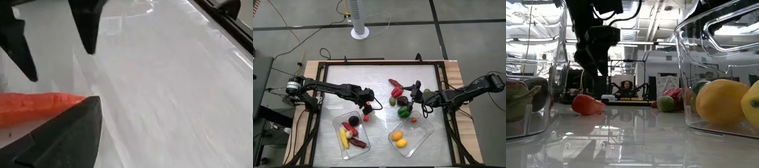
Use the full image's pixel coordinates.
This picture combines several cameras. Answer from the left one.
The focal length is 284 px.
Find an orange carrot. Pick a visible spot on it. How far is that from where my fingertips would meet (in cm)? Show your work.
Where the fingertips would meet: at (177, 110), depth ≈ 10.9 cm
Orange carrot: at (22, 109), depth ≈ 33.1 cm
Forward = object depth - fingertip depth = 33.1 - 10.9 = 22.2 cm
Right of the fingertips ≈ -16.1 cm
Down from the fingertips ≈ 3.7 cm
Straight-line distance = √(forward² + right² + down²) = √(22.2² + (-16.1)² + 3.7²) = 27.7 cm
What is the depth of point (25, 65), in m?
0.297
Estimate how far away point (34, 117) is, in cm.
34.3
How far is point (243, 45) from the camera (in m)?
0.549
